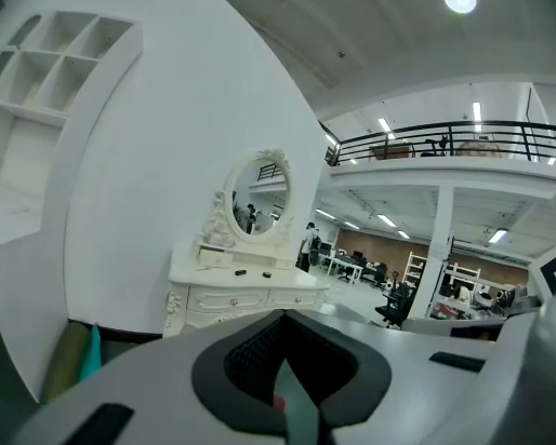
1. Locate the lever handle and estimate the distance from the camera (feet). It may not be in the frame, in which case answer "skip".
skip
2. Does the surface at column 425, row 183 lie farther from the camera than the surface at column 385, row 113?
No
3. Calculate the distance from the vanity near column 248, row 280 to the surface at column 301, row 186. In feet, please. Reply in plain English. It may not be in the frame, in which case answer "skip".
Just about 2.9 feet.
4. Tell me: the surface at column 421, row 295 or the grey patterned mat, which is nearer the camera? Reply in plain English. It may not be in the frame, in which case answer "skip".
skip
